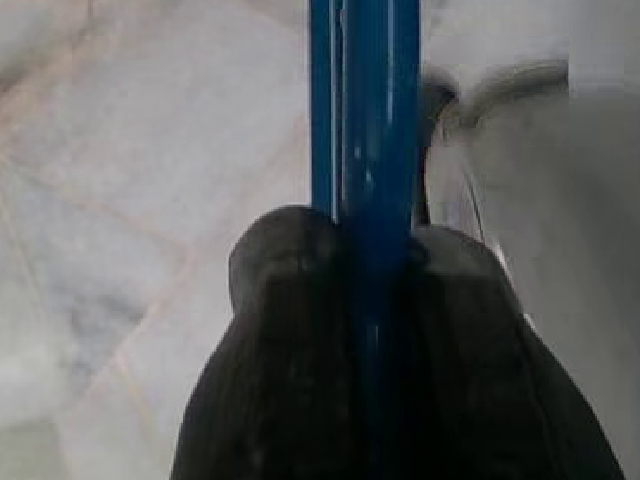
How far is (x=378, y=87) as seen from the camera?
3.04 inches

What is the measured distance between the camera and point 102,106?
620 millimetres

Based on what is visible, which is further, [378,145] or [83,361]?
[83,361]

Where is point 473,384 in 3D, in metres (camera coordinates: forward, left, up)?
(0.066, -0.014, -0.013)

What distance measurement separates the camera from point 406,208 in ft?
0.268

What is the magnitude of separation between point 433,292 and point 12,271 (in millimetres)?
659

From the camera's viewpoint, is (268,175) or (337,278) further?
(268,175)

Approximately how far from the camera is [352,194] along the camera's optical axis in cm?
8.2

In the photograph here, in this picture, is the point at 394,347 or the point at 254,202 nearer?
the point at 394,347

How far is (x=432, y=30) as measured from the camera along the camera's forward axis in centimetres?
58.4

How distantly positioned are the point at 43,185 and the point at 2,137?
59mm

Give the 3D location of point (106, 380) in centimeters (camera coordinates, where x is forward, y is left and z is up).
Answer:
(69.5, 20.9, -13.7)

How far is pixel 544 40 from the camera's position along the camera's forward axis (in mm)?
579

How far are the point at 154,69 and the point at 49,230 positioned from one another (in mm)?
182

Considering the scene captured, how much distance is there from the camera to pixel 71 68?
61.3 cm

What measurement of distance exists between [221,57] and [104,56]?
0.350 feet

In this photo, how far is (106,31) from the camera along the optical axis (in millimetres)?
602

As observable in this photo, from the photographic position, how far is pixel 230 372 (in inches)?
2.75

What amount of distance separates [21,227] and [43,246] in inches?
1.09

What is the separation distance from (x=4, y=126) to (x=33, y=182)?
5.7cm

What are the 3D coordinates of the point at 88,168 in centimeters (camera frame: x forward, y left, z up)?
(63.6, 21.2, 6.6)
